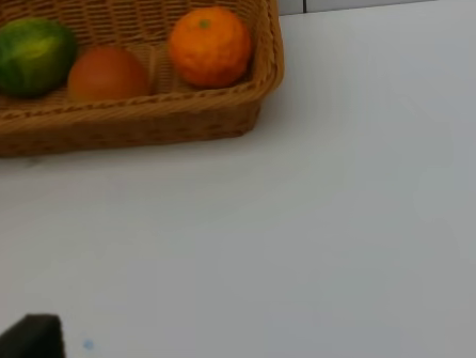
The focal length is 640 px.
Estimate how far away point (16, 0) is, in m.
0.630
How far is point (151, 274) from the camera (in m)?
0.475
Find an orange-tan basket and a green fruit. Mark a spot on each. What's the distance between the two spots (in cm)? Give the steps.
Orange-tan basket: pixel (114, 125), depth ≈ 53.1 cm
Green fruit: pixel (27, 56), depth ≈ 57.0 cm
Difference in the image plane ≈ 10.6 cm
Depth difference = 57.0 - 53.1 = 3.9 cm
Total distance = √(difference in the image plane² + depth difference²) = √(10.6² + 3.9²) = 11.3 cm
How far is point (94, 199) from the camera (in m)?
0.534
